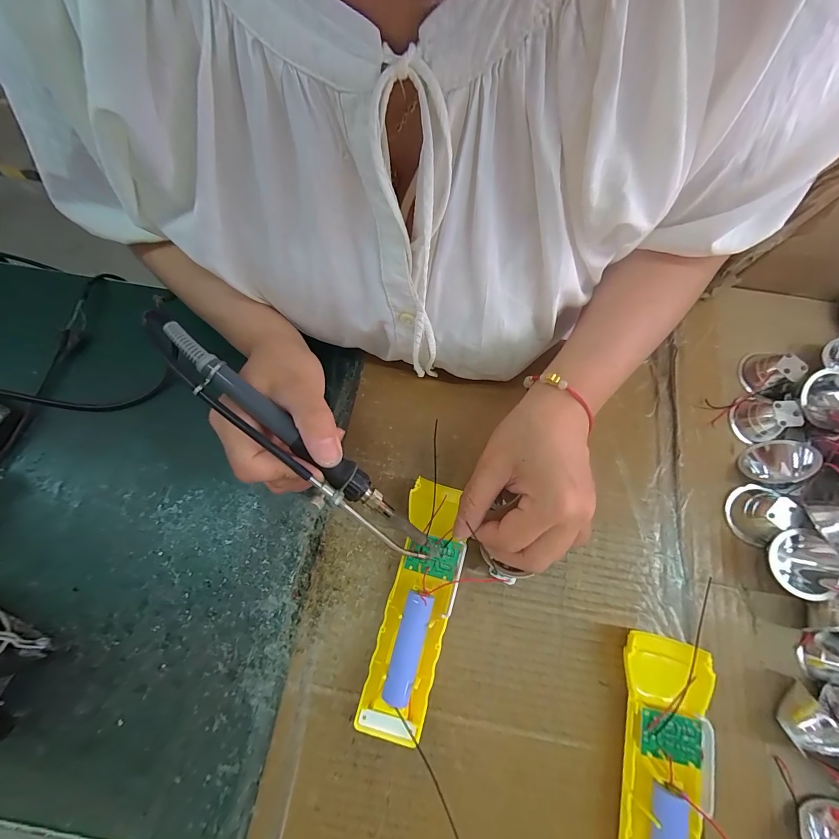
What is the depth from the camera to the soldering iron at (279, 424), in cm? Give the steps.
Opposite edges: (144, 321), (434, 556)
True span parallel to the image plane ≈ 22.0 cm
Span in pixels = √((434 − 144)² + (556 − 321)²) = 373 px
Focal length ≈ 370 px
Distance from the camera = focal length × true span / span in pixels = 370 × 22.0 / 373 = 21.8 cm
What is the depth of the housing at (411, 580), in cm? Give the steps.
Opposite edges: (447, 486), (385, 741)
True span parallel to the image plane ≈ 17.1 cm
Span in pixels = √((447 − 385)² + (741 − 486)²) = 262 px
Distance from the camera = focal length × true span / span in pixels = 370 × 17.1 / 262 = 24.1 cm
